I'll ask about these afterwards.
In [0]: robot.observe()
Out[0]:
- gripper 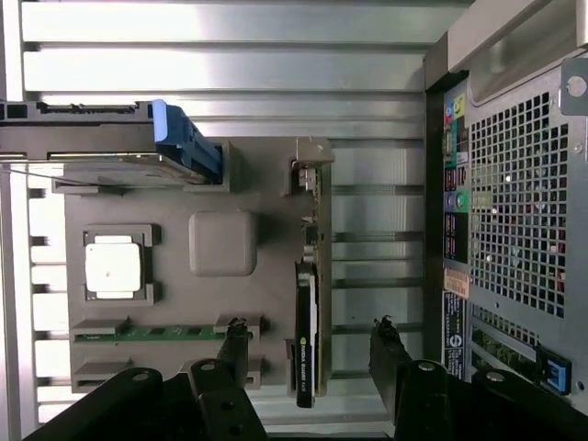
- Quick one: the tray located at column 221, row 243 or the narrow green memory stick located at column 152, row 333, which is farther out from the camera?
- That would be the narrow green memory stick.
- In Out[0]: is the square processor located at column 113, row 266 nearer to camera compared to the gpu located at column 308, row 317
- No
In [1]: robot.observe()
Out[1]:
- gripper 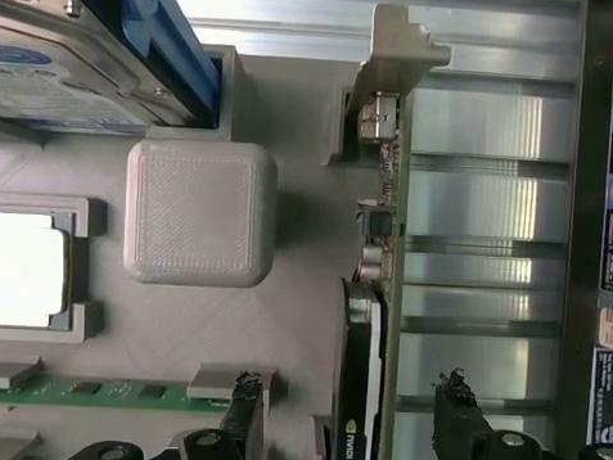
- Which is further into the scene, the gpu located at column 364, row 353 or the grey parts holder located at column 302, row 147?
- The grey parts holder is deeper.
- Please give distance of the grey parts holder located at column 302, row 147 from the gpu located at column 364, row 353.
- roughly 0.112 m
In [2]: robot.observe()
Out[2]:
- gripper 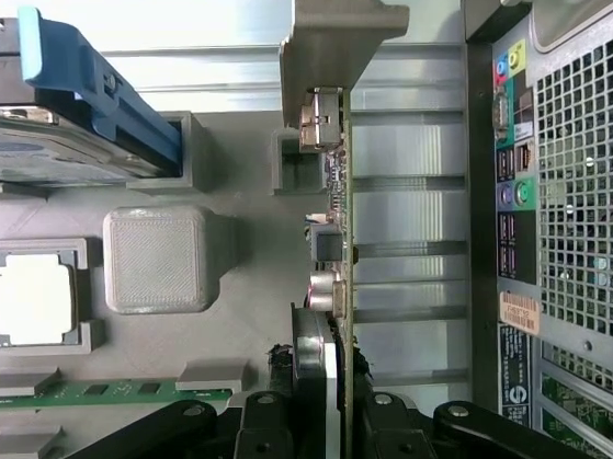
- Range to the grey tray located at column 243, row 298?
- Roughly 0.256 m from the viewpoint.
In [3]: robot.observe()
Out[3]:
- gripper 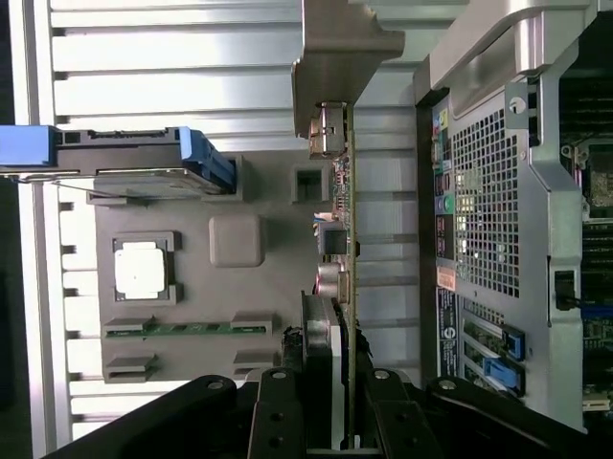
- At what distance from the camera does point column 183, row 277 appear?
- 0.346 m, roughly.
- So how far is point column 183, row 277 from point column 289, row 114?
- Best guess: 0.180 m.
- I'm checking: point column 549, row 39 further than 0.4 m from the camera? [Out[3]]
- No
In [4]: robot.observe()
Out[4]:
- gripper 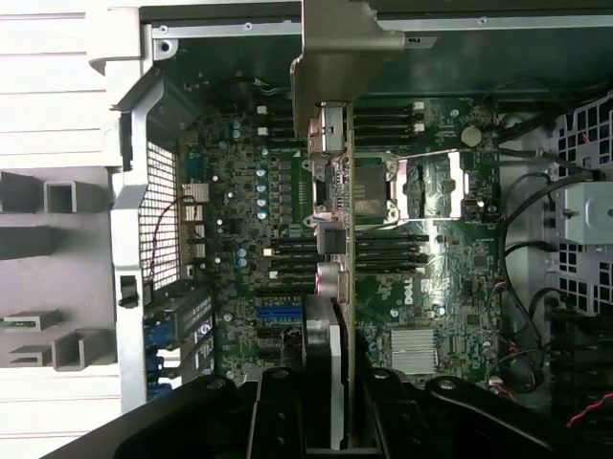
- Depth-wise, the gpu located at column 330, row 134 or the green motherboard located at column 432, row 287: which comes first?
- The gpu is the nearer one.
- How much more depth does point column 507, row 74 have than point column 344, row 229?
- Point column 507, row 74 is 0.184 m farther back.
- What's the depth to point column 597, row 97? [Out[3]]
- 0.331 m or so.
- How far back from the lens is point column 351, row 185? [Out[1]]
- Roughly 0.241 m from the viewpoint.
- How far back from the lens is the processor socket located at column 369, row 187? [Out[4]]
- Estimated at 0.367 m.
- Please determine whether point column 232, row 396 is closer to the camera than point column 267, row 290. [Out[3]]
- Yes
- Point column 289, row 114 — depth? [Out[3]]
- It's 0.349 m away.
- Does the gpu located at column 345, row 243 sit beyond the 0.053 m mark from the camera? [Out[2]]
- Yes
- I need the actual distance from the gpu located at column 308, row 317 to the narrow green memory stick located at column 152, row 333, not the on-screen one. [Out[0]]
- About 0.136 m, straight-line.
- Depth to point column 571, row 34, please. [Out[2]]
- It's roughly 0.185 m from the lens.
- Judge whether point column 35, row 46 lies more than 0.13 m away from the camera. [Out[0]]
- Yes
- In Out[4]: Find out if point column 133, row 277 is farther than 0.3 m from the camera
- No
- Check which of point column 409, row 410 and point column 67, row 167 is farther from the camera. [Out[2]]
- Point column 67, row 167 lies farther out.
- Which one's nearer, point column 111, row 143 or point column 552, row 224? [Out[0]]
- Point column 111, row 143 is in front.
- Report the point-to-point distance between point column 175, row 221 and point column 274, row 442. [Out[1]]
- I'd say 0.178 m.
